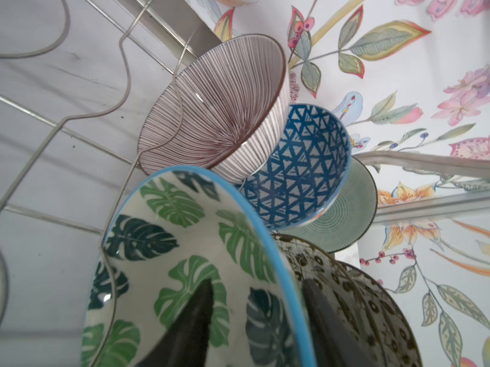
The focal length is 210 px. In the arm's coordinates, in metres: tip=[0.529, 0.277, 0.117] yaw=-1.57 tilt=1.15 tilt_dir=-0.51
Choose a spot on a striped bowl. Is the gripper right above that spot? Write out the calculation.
Striped bowl: at (224, 105)
Where the gripper would land: (155, 286)
Gap right in the picture ≈ 0.003 m
Gap up in the picture ≈ 0.131 m
Picture right, in the arm's axes = (cos(yaw), sin(yaw)) = (cos(-1.57), sin(-1.57)) = (0.001, -1.000)
Picture up, in the arm's axes = (-sin(yaw), cos(yaw)) = (1.000, 0.001)
Move = gap right × picture right + gap up × picture up = 0.003 × (0.001, -1.000) + 0.131 × (1.000, 0.001) = (0.131, -0.003) m
New position = tip + move = (0.529, 0.277) + (0.131, -0.003) = (0.660, 0.274) m
Distance to move = √(0.131² + (-0.003)²) = 0.131 m
Lined up (within 0.02 m)? 0.131 ≥ 0.02, so no
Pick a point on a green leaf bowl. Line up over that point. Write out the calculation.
Green leaf bowl: at (173, 247)
Where the gripper would land: (155, 286)
Gap right in the picture ≈ -0.020 m (measured parallel to the ground, though from here the point appears right of the landing spot)
Gap up in the picture ≈ 0.020 m
Picture right, in the arm's axes = (cos(yaw), sin(yaw)) = (cos(-1.57), sin(-1.57)) = (0.001, -1.000)
Picture up, in the arm's axes = (-sin(yaw), cos(yaw)) = (1.000, 0.001)
Move = gap right × picture right + gap up × picture up = -0.020 × (0.001, -1.000) + 0.020 × (1.000, 0.001) = (0.020, 0.020) m
New position = tip + move = (0.529, 0.277) + (0.020, 0.020) = (0.549, 0.297) m
Distance to move = √(0.020² + 0.020²) = 0.028 m
Lined up before moving (within 0.02 m)? 0.028 ≥ 0.02, so no
